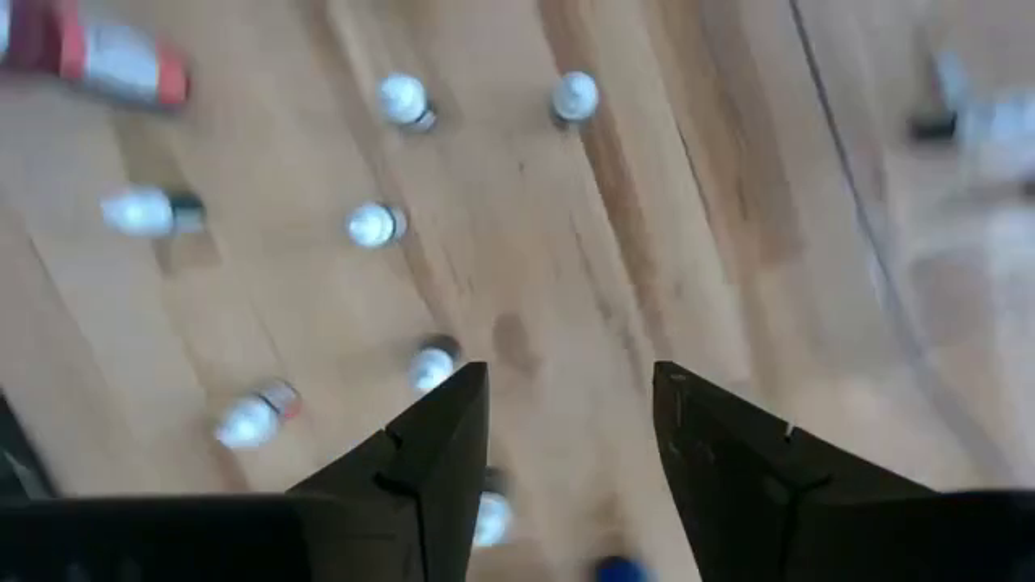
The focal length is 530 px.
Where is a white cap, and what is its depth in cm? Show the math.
Position in the image: (576, 96)
Edges: (553, 96), (597, 96)
Span in the image = 597 - 553 = 44 px
True span ~ 1.7 cm
Distance from the camera = focal length * true span / span in the image = 530 * 1.7 / 44 = 20.5 cm
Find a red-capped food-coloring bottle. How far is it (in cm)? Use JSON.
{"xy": [76, 47], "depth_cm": 17.8}
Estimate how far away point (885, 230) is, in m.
0.253
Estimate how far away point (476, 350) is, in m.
0.262
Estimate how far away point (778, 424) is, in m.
0.075
